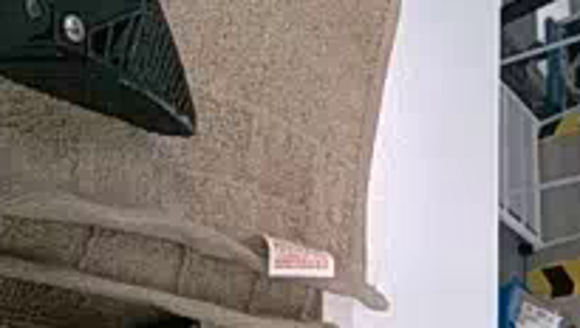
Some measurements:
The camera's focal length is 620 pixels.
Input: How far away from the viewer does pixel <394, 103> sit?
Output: 33.5cm
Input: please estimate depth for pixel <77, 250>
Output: 19.4cm
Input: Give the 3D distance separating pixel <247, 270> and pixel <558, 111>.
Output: 237.7cm
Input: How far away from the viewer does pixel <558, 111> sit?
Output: 233.0cm
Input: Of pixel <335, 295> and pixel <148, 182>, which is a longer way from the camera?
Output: pixel <335, 295>
